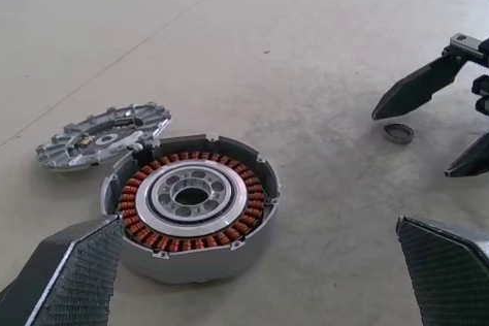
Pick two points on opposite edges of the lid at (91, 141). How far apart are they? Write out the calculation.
Real size ~ 9.0 cm
Opposite edges: (39, 162), (168, 111)
Apparent size = sqrt((168 - 39)**2 + (162 - 111)**2) = 139 px
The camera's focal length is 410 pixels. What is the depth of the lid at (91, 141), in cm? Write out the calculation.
Depth = focal length * real size / apparent size = 410 * 9.0 / 139 = 26.5 cm
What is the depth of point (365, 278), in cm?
19.7
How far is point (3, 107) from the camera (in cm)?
32.3
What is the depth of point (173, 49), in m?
0.399
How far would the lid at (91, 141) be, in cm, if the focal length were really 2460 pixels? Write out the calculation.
Depth = focal length * real size / apparent size = 2460 * 9.0 / 139 = 159.3 cm
